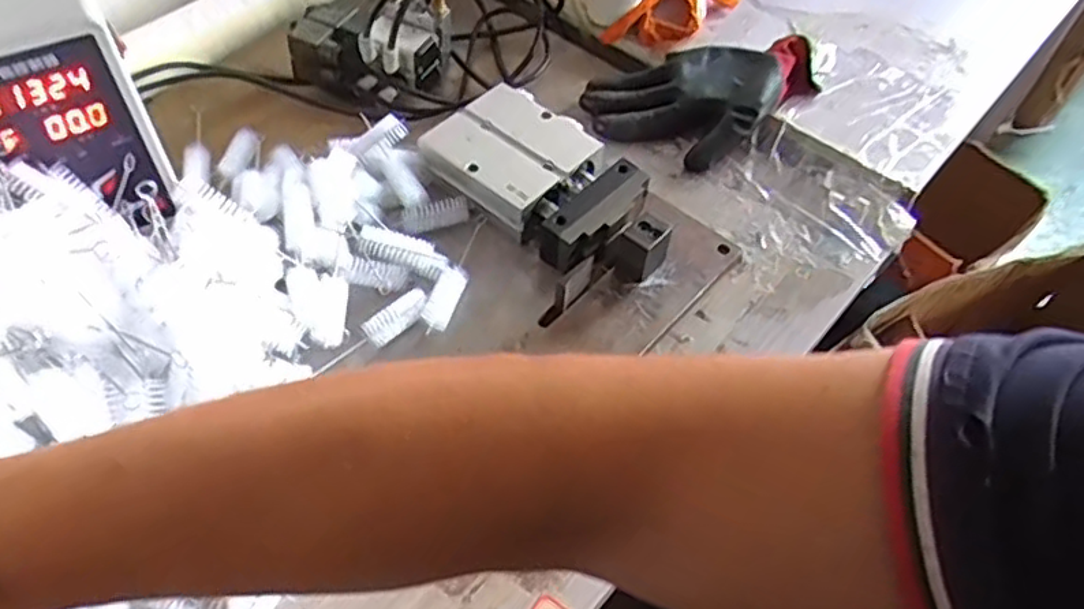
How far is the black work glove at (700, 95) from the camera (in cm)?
69.7
